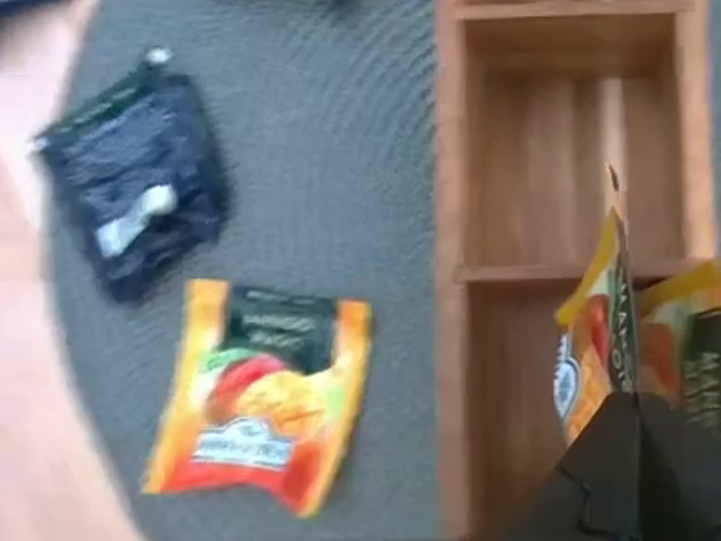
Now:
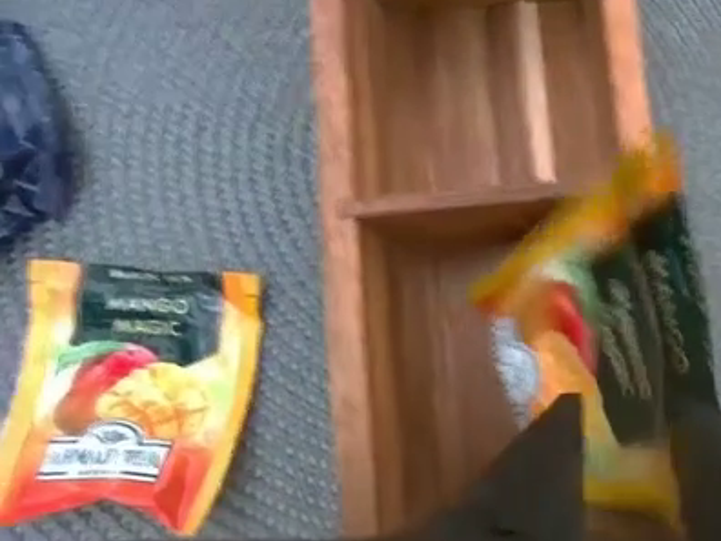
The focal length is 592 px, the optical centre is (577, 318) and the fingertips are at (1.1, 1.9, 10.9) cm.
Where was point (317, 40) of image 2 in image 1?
[439, 127]
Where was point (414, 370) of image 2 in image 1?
[494, 399]
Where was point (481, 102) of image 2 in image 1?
[566, 169]
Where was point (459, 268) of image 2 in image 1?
[539, 309]
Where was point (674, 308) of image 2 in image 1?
[718, 395]
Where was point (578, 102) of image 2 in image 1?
[650, 172]
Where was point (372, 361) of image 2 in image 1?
[469, 399]
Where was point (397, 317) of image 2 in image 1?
[484, 356]
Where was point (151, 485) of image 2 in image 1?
[279, 473]
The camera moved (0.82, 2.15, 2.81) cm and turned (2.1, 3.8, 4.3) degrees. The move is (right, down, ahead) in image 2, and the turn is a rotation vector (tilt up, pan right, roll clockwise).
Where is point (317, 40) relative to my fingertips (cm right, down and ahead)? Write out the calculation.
In image 1: (439, 127)
Lens distortion: small
With the camera's turn undone = (439, 127) rotated by (-2.1, -3.8, -4.3) degrees = (385, 160)
Shift in y = 160 − 40 = 120 px
Pixels from centre = 160 − 318 = -158 px
Depth = (focal length × move down − pixels from centre × move ahead) ÷ shift = (592 × 2.15 − (-158) × 2.81) ÷ 120 = (1272.8 − (-443.98)) ÷ 120 = 1716.78 ÷ 120 = 14.3 cm
Right of the camera = (x − centre x) × depth ÷ focal length = (317 − 577) × 14.3 ÷ 592 = -6.3 cm
Down from the camera = (y − centre y) × depth ÷ focal length = (40 − 318) × 14.3 ÷ 592 = -6.7 cm
From the fingertips = (right, down, depth) − fingertips = (-6.3, -6.7, 14.3) − (1.1, 1.9, 10.9) = (-7.4, -8.6, 3.4) cm
Would the fingertips close on that exact spot? no
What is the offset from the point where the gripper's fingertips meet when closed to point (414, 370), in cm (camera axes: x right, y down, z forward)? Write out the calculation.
In image 1: (494, 399)
Lens distortion: small
With the camera's turn undone = (494, 399) rotated by (-2.1, -3.8, -4.3) degrees = (460, 430)
Shift in y = 430 − 370 = 60 px
Pixels from centre = 430 − 318 = 112 px
Depth = (focal length × move down − pixels from centre × move ahead) ÷ shift = (592 × 2.15 − 112 × 2.81) ÷ 60 = (1272.8 − 314.72) ÷ 60 = 958.08 ÷ 60 = 16.0 cm
Right of the camera = (x − centre x) × depth ÷ focal length = (414 − 577) × 16.0 ÷ 592 = -4.4 cm
Down from the camera = (y − centre y) × depth ÷ focal length = (370 − 318) × 16.0 ÷ 592 = 1.4 cm
From the fingertips = (right, down, depth) − fingertips = (-4.4, 1.4, 16.0) − (1.1, 1.9, 10.9) = (-5.5, -0.5, 5.1) cm
Would the fingertips close on that exact spot? no
